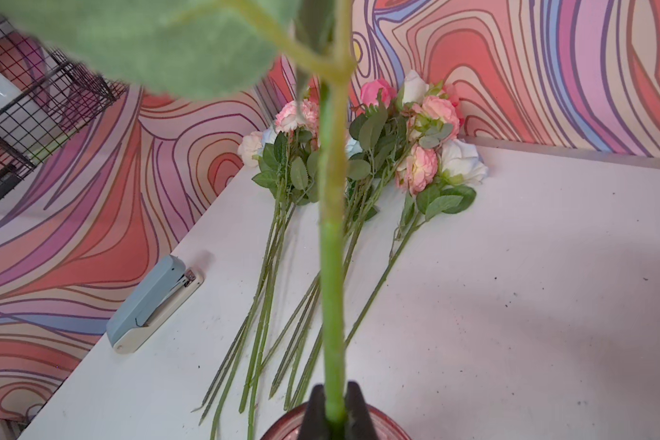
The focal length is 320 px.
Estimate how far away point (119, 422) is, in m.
0.432
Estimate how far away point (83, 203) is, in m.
0.533
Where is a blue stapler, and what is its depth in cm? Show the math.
Position in the image: (155, 303)
Endpoints: (134, 290), (165, 321)
Size in pixels = √((165 − 134)² + (321 − 290)²) = 44 px
Real size ≈ 6.4 cm
Distance = focal length × real size / size in pixels = 320 × 6.4 / 44 = 46.5 cm
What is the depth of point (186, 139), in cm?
64.6
